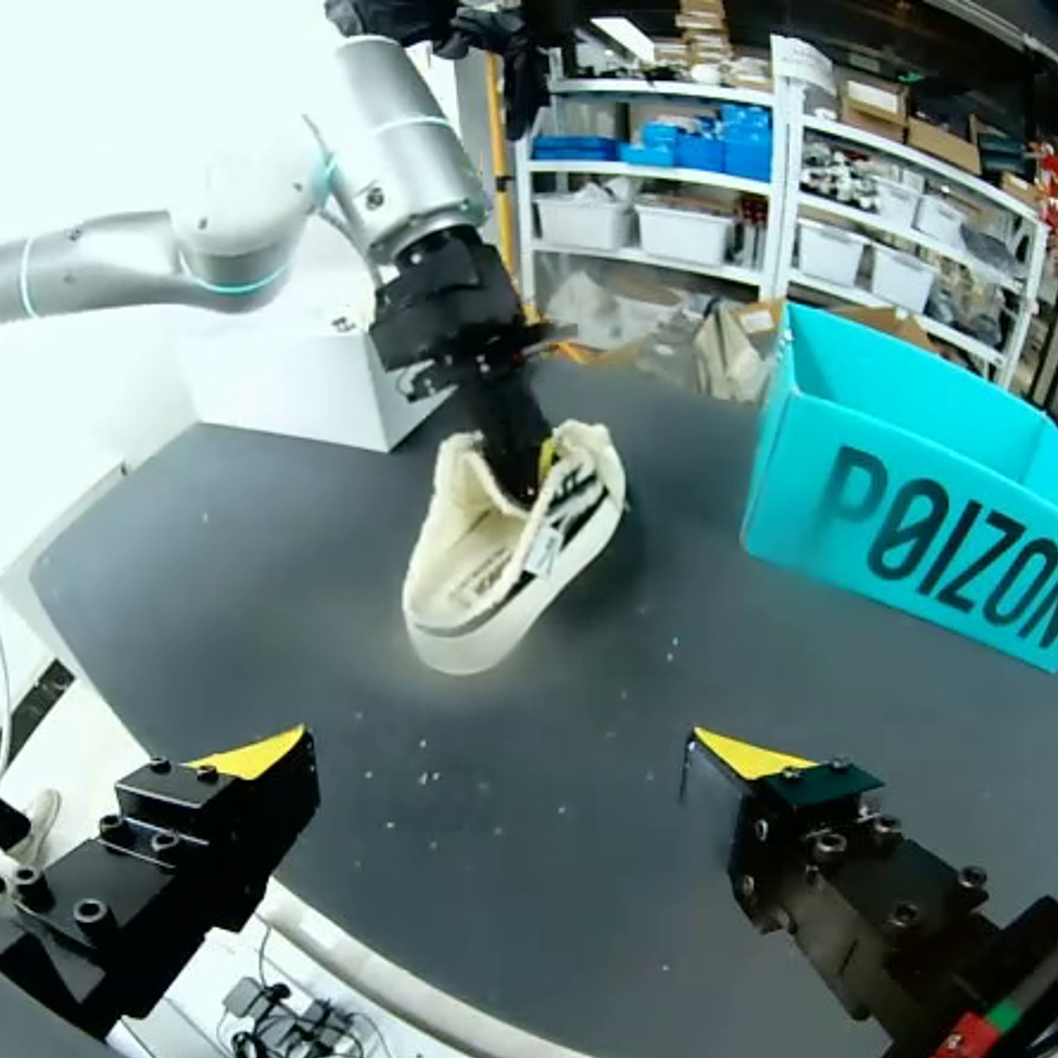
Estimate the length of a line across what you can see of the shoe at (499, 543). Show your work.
Actual size: about 12.0 cm
Edges: (425, 524), (583, 565)
Size in the image = sqrt((583 - 425)^2 + (565 - 524)^2) = 163 px
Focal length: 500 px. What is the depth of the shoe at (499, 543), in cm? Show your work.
Depth = focal length * actual size / size in the image = 500 * 12.0 / 163 = 36.8 cm
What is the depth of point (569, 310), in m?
2.366
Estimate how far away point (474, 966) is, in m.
0.202
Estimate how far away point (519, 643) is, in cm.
35.1
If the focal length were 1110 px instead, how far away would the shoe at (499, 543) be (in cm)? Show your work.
Depth = focal length * actual size / size in the image = 1110 * 12.0 / 163 = 81.7 cm
